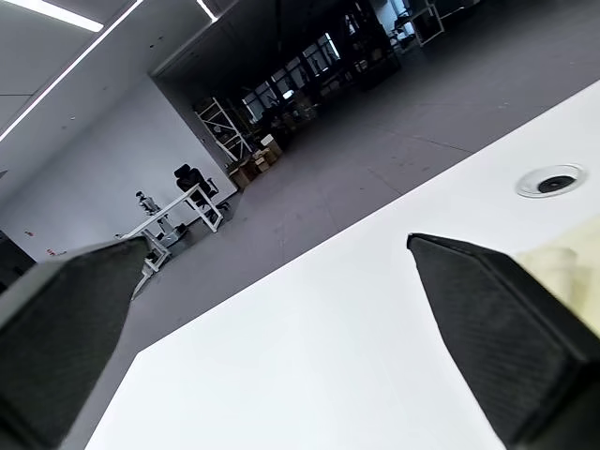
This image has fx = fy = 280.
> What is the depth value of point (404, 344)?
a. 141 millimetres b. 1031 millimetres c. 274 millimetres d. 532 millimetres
c. 274 millimetres
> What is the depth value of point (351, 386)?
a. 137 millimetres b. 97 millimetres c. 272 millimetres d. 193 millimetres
c. 272 millimetres
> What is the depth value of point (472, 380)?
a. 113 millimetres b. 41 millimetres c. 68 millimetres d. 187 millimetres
c. 68 millimetres
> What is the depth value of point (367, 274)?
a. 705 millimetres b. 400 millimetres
b. 400 millimetres
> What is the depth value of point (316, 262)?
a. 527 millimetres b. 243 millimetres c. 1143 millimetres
a. 527 millimetres
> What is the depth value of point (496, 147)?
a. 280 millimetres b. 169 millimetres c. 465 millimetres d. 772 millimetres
c. 465 millimetres
